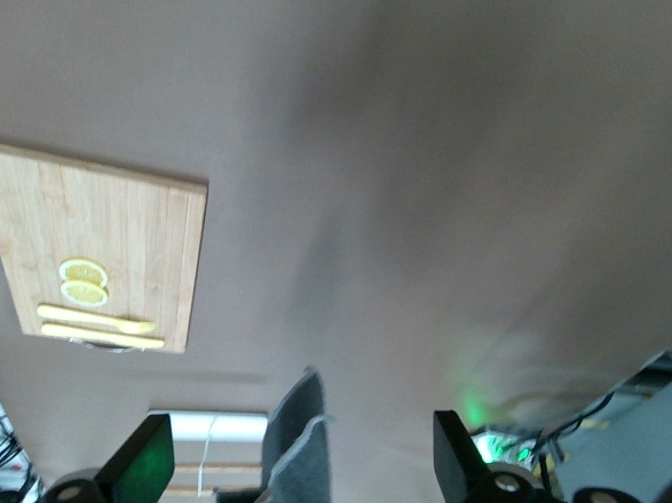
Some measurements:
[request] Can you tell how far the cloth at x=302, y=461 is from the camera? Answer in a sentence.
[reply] The camera is separated from the cloth at x=302, y=461 by 33.5 cm.
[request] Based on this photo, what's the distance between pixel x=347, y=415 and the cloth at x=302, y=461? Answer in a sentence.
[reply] The distance separating pixel x=347, y=415 and the cloth at x=302, y=461 is roughly 62.4 cm.
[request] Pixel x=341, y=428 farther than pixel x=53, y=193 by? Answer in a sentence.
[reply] The range offset of pixel x=341, y=428 beyond pixel x=53, y=193 is 47.7 cm.
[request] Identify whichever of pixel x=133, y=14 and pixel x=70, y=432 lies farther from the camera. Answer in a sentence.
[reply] For pixel x=133, y=14 versus pixel x=70, y=432, the deeper object is pixel x=70, y=432.
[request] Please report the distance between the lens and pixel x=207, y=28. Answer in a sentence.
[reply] From the lens, pixel x=207, y=28 is about 40.0 cm away.
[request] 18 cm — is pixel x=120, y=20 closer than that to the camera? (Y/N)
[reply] N
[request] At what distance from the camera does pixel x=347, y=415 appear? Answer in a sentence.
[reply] From the lens, pixel x=347, y=415 is about 92.8 cm away.
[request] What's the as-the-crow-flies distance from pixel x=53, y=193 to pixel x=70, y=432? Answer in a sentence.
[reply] Pixel x=53, y=193 and pixel x=70, y=432 sit about 67.3 cm from each other.
